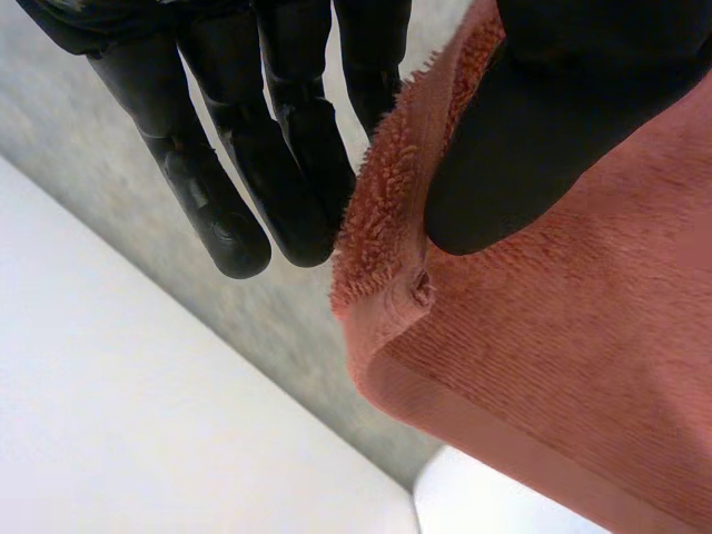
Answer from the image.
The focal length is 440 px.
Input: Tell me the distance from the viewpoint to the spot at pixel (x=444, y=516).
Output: 63.4 centimeters.
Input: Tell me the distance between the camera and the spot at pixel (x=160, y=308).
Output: The depth is 68.7 centimeters.
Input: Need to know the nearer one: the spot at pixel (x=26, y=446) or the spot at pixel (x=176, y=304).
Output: It looks like the spot at pixel (x=26, y=446) is nearer.
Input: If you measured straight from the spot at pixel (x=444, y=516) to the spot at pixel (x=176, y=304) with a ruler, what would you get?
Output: My estimate is 53.4 centimeters.
